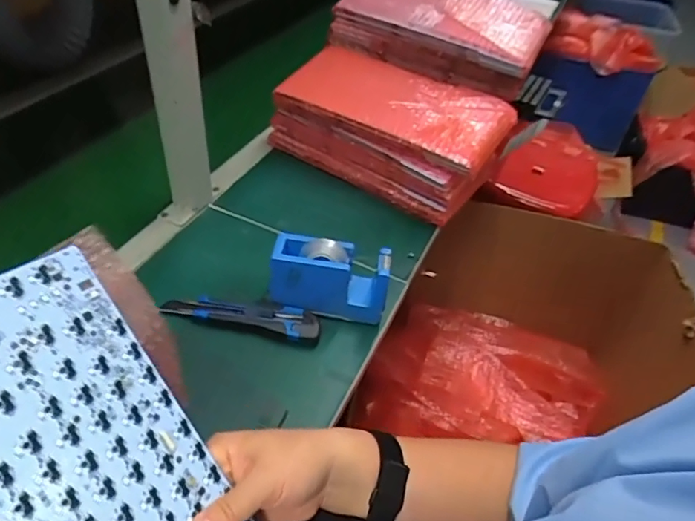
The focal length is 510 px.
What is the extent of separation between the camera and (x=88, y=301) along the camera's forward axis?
0.322 metres

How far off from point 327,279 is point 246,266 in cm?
14.4

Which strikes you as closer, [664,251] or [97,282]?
[97,282]

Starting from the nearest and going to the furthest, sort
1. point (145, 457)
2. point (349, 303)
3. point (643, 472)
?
1. point (643, 472)
2. point (145, 457)
3. point (349, 303)

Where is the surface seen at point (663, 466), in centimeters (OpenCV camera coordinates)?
(16.0, 10.5, 27.3)

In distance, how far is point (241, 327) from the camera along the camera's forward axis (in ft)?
1.832

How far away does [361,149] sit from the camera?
2.468ft

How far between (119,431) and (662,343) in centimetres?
117.5

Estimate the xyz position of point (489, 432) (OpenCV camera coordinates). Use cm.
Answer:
(29.5, 35.9, 109.5)

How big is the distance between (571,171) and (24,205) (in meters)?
1.373

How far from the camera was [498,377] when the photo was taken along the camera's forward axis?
1.135m

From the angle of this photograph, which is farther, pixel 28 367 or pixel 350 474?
pixel 350 474

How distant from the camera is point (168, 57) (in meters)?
0.555

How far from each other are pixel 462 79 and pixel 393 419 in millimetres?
665

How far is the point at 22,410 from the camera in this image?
27.0 cm

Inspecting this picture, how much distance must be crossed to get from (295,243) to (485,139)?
321mm

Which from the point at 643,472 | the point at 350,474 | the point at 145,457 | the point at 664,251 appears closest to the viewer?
the point at 643,472

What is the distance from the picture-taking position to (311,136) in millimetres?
795

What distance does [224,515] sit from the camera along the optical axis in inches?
12.76

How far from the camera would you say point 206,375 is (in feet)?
1.860

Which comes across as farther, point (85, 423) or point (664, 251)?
point (664, 251)

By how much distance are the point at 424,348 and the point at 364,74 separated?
25.02 inches

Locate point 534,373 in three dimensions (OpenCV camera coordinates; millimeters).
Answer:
(406, 248, 1154)
